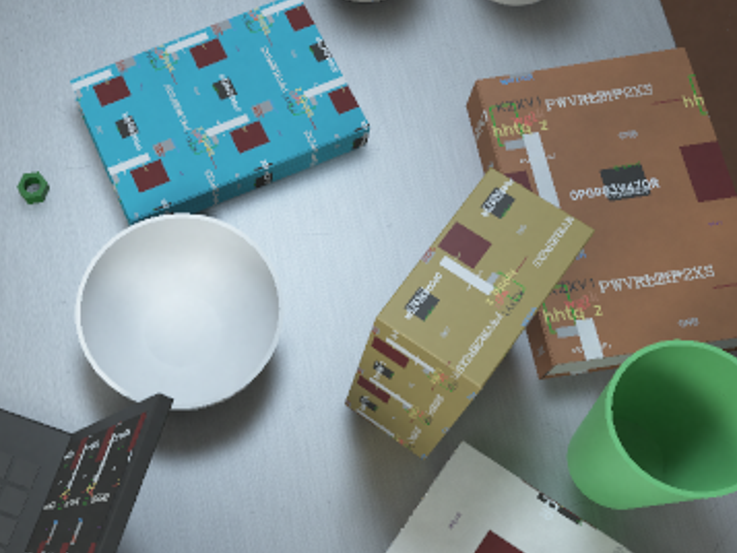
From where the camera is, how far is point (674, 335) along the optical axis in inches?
26.58

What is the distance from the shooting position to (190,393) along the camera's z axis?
2.107 feet

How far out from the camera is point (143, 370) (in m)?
0.651

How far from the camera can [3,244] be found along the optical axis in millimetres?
680

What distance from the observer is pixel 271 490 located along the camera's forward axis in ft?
2.091

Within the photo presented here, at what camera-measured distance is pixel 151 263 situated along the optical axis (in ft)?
2.203

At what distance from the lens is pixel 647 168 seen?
71.9 cm
